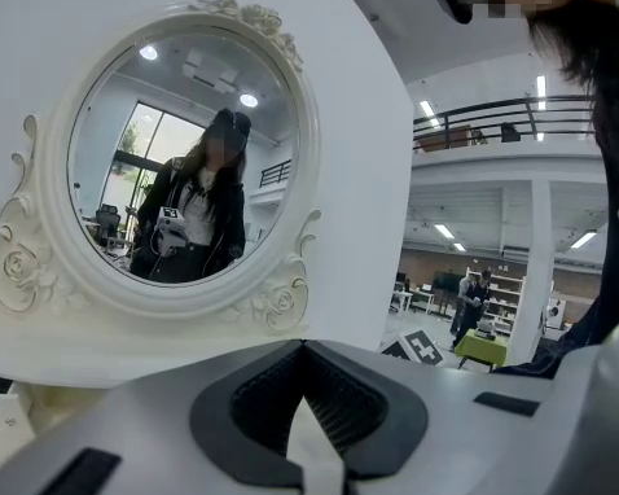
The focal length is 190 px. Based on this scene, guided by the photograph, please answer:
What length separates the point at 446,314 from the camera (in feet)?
15.146

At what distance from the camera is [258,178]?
1.308ft

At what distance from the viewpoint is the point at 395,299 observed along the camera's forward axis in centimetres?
523.6

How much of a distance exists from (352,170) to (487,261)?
591.6cm

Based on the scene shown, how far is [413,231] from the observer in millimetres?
4412

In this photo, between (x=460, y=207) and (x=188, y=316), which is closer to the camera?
(x=188, y=316)

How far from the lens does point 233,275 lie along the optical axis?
1.184 feet

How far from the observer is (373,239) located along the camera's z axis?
2.232 ft

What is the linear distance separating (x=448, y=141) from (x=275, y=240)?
314.8cm

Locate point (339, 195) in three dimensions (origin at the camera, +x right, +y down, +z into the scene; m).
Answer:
(0.084, -0.144, 0.522)

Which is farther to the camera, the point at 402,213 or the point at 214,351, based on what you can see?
the point at 402,213

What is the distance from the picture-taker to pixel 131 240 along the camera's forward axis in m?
0.258

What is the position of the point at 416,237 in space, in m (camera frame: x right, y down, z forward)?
(2.744, -0.241, 4.657)

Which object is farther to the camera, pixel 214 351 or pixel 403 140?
pixel 403 140

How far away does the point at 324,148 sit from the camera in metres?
0.462

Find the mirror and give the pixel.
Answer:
(181, 158)

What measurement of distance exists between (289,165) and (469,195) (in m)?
3.155

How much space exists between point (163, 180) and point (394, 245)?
0.830 m
